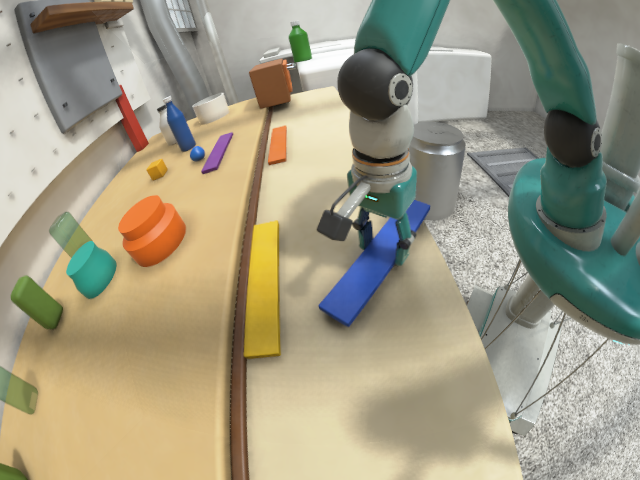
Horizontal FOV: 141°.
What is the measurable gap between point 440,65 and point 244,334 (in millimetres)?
2933

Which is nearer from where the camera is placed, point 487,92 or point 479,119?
point 487,92

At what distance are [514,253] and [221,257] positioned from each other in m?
1.576

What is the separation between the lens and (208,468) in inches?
7.66

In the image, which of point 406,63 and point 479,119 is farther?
point 479,119

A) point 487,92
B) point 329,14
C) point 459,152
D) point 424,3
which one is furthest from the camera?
point 487,92

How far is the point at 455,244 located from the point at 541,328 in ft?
2.429

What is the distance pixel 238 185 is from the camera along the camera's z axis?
0.576m

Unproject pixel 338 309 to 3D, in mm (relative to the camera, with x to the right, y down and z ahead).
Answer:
(24, 90, 329)

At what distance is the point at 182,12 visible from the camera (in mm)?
1486

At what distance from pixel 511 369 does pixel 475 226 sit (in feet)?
3.267

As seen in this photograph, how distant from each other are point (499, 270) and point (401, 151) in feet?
4.495

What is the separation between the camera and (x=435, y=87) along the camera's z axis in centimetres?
225.8

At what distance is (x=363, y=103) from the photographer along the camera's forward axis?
20.1cm

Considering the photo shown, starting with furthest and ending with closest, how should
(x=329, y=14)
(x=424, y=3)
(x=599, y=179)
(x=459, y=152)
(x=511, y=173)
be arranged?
(x=329, y=14) > (x=511, y=173) > (x=459, y=152) > (x=599, y=179) > (x=424, y=3)

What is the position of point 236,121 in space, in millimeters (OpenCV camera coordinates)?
(-343, -486, 958)

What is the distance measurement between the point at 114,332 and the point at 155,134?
4.829 feet

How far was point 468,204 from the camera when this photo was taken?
1605 mm

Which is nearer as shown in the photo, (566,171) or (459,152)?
(566,171)

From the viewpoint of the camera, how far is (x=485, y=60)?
1984 millimetres

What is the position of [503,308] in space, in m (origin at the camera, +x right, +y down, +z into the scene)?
(0.756, 0.282, 0.864)

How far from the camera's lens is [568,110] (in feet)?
0.717

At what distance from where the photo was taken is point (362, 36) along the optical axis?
18.5 centimetres
